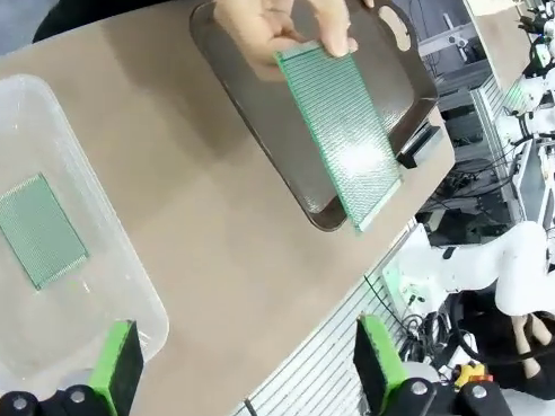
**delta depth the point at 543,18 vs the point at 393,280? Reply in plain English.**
My estimate is 48.8 cm.

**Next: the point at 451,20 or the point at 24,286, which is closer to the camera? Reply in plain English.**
The point at 24,286, by the look of it.

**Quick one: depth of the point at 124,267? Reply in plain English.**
Estimated at 40.0 cm.

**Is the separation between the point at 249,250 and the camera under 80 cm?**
Yes

